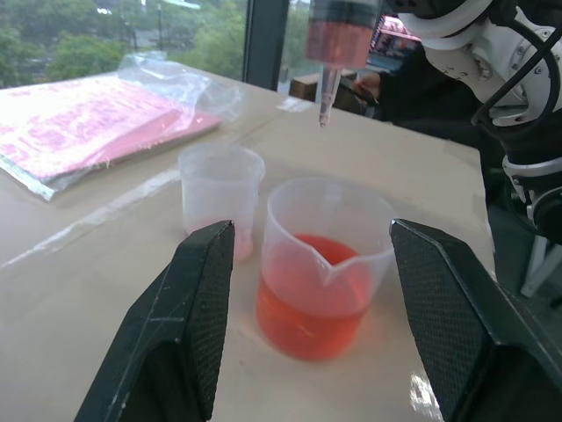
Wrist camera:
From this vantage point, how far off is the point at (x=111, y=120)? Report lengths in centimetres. 46.9 cm
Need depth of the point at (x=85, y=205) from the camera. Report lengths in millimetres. 342 mm
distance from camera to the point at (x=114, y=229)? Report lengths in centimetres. 31.8 cm
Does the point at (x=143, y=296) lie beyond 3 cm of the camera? yes
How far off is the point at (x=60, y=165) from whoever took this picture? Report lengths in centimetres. 37.4 cm
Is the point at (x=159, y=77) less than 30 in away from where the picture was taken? yes
